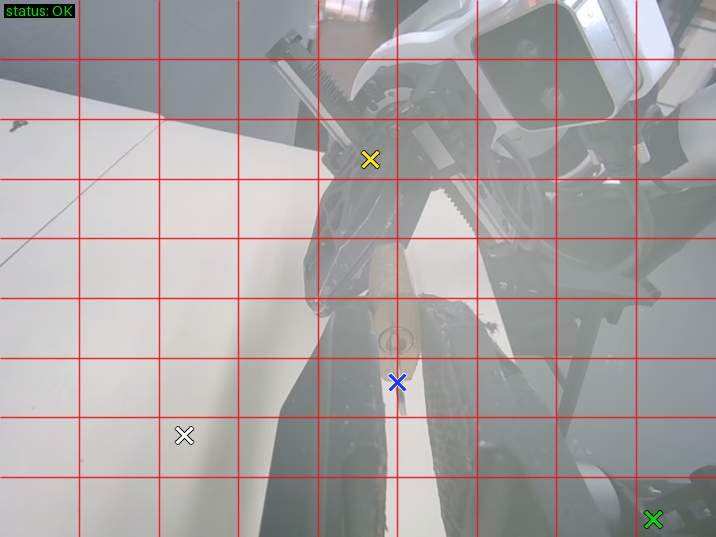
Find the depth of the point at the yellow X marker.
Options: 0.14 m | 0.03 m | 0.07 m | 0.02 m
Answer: 0.14 m
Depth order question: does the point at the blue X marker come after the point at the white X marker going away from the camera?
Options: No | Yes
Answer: No
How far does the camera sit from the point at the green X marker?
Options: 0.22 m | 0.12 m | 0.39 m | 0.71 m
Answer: 0.39 m
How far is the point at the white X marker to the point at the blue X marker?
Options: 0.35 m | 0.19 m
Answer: 0.19 m
